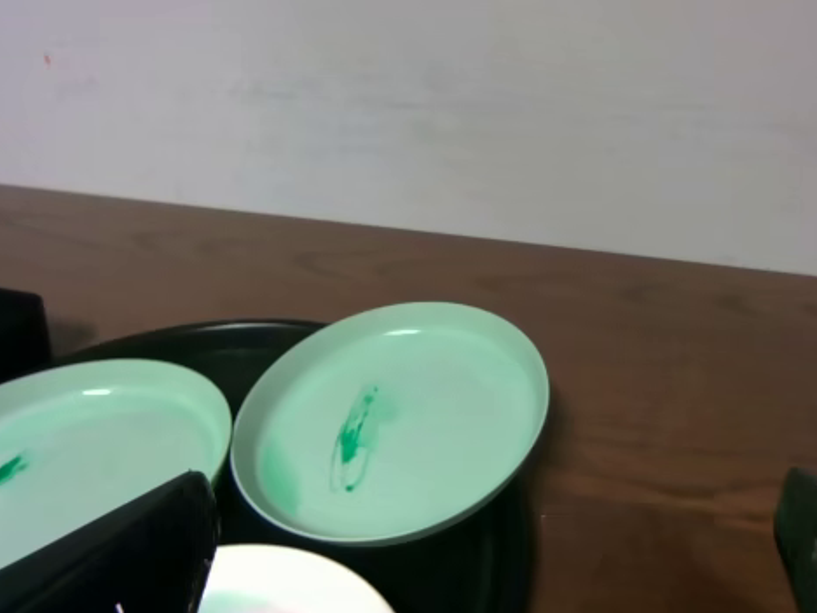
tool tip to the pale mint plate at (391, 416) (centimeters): 26.5
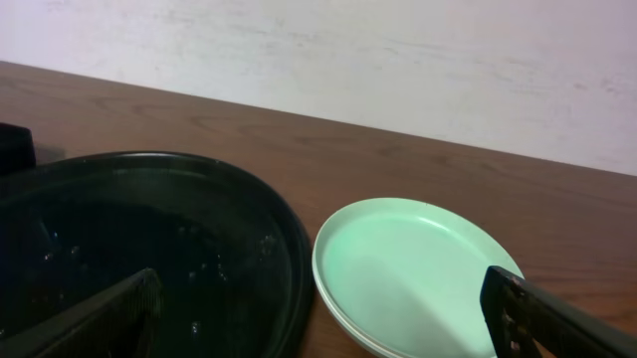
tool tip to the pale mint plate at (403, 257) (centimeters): 24.8
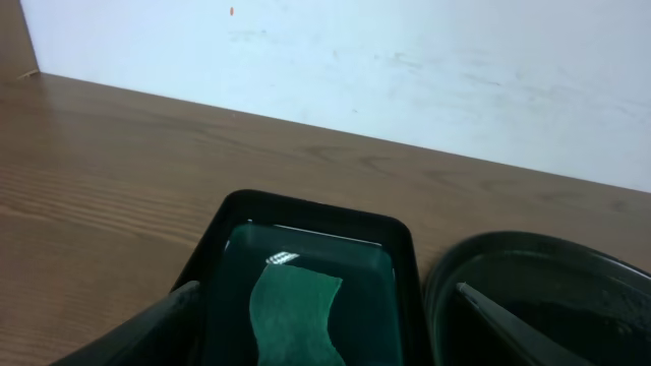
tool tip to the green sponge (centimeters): 17.3
